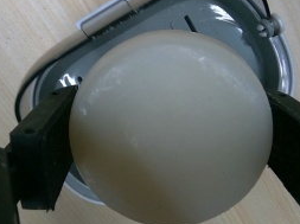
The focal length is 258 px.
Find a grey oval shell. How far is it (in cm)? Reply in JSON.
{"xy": [222, 9], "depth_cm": 13.0}
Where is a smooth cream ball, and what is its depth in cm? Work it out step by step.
Pixel: (170, 127)
Edges: (70, 128), (272, 128)
Size in pixels = 272 - 70 = 202 px
True size: about 6.3 cm
Distance from the camera = focal length * true size / size in pixels = 258 * 6.3 / 202 = 8.0 cm
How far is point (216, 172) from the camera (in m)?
0.079
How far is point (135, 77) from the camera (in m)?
0.073
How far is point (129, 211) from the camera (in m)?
0.084
